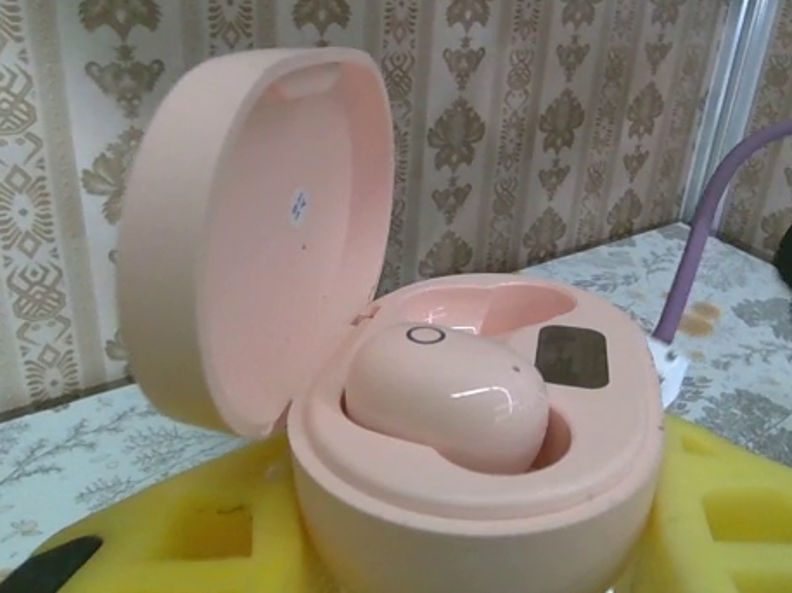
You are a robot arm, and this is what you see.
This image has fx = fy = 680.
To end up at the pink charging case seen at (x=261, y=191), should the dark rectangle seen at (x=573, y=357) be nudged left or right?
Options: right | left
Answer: left
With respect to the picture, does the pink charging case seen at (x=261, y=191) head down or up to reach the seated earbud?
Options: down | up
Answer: down
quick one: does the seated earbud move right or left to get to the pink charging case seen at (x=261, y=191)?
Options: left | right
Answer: left
